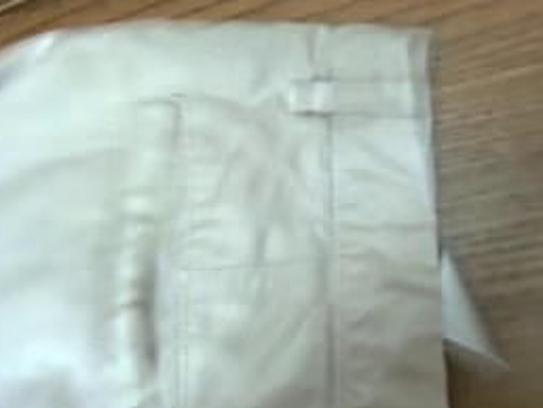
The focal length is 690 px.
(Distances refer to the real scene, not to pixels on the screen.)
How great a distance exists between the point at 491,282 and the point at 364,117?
0.078 meters

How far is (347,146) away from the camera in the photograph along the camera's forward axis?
250 mm

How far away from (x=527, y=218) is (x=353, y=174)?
0.225 ft

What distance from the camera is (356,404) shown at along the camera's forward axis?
0.239 metres

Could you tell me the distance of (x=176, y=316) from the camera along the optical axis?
250mm

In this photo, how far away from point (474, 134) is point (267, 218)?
0.087 meters

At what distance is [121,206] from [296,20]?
105 mm

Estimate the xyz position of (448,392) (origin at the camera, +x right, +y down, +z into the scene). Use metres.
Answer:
(0.066, 0.069, 0.252)

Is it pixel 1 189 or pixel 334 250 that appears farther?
pixel 1 189

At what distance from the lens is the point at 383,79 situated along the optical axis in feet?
0.822

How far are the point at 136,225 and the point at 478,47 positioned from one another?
0.491ft

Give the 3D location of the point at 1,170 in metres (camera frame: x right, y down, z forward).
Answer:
(-0.105, -0.013, 0.271)

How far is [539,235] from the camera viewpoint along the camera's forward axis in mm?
253

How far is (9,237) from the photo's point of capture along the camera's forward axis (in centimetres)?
26.6

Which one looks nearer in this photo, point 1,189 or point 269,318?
point 269,318

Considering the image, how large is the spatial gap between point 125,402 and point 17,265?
0.218 ft

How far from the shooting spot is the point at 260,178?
0.254 meters

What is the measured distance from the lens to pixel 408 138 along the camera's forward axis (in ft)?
0.805

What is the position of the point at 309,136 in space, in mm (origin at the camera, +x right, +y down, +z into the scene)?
(14, -25, 254)

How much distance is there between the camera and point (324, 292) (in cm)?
24.4
